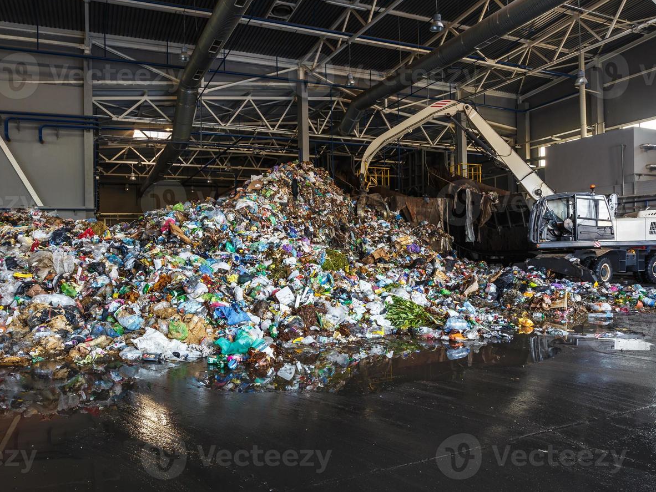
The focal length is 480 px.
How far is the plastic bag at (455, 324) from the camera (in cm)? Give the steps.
Edge pixels: (444, 325), (469, 325)
Real size ≈ 32.6 cm
Apparent size = 469 - 444 = 25 px
Distance from the camera = focal length * real size / apparent size = 480 * 32.6 / 25 = 625.9 cm
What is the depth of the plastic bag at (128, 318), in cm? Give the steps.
Edge pixels: (119, 308), (139, 328)
Real size ≈ 32.8 cm
Apparent size = sqrt((139 - 119)^2 + (328 - 308)^2) = 28 px
Distance from the camera = focal length * real size / apparent size = 480 * 32.8 / 28 = 562.3 cm
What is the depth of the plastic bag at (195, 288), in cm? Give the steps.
Edge pixels: (187, 295), (206, 284)
Real size ≈ 27.3 cm
Apparent size = sqrt((206 - 187)^2 + (295 - 284)^2) = 22 px
Distance from the camera = focal length * real size / apparent size = 480 * 27.3 / 22 = 595.6 cm
